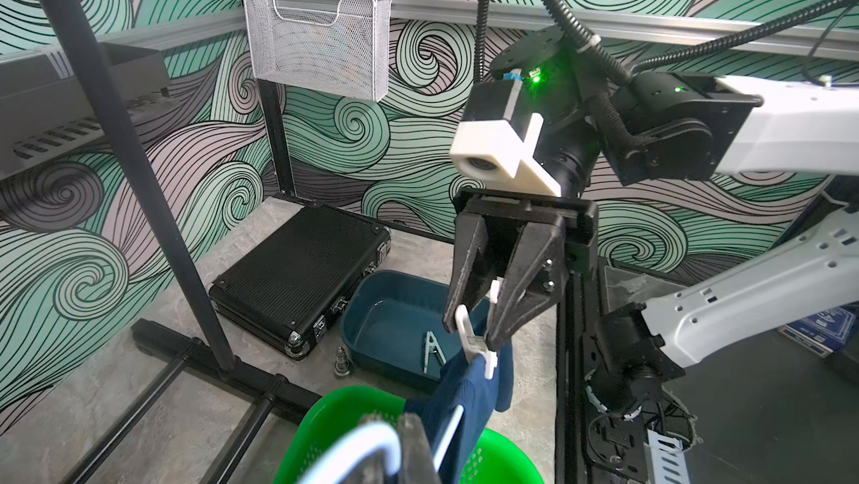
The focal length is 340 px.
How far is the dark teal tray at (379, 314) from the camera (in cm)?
54.7
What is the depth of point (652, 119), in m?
0.237
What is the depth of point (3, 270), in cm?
45.1
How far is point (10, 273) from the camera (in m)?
0.458
